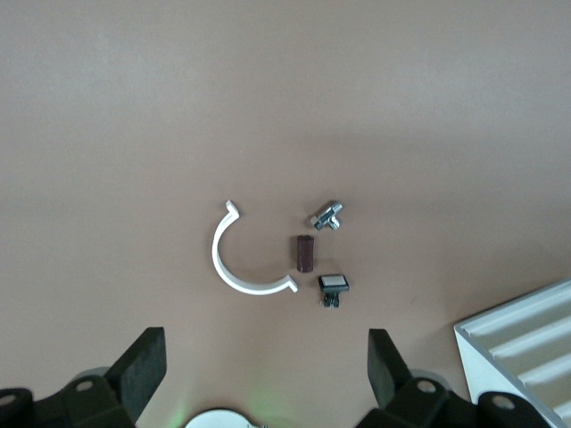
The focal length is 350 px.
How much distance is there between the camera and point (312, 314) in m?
0.66

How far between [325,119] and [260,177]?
5.55 inches

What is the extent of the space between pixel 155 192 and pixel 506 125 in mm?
604

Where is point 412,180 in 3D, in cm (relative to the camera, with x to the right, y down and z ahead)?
(21.7, -6.5, 60.4)

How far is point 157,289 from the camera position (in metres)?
0.61

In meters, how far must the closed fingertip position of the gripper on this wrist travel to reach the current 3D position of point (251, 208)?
0.43

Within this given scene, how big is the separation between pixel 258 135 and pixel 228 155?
2.21 inches

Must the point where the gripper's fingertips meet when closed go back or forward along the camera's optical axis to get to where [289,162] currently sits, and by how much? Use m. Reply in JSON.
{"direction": "forward", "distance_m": 0.402}

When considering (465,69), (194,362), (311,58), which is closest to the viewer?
(311,58)

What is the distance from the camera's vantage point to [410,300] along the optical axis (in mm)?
683

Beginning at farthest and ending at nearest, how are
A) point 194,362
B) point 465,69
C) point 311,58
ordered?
point 194,362, point 465,69, point 311,58

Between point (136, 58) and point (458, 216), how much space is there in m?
0.60

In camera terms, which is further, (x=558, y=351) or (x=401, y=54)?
(x=558, y=351)

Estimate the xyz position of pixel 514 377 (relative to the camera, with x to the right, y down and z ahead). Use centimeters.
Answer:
(37.1, 26.2, 56.2)

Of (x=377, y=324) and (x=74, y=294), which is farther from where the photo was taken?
(x=377, y=324)

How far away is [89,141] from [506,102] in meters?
0.68

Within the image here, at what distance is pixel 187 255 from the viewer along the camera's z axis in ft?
1.95

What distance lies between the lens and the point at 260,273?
2.041 ft

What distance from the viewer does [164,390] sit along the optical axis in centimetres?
67.4

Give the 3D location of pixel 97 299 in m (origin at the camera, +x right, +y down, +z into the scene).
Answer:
(-0.333, 0.142, 0.599)

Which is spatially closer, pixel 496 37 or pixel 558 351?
pixel 496 37

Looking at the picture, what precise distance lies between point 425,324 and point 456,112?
1.361 feet

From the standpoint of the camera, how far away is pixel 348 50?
0.52 meters

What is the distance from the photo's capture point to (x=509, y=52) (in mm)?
556

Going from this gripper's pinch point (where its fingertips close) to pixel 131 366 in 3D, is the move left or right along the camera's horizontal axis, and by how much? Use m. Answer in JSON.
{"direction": "left", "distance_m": 0.043}

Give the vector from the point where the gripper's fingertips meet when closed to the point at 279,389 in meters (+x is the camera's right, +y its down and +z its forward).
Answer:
(-0.007, 0.291, 0.545)

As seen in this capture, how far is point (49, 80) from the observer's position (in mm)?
487
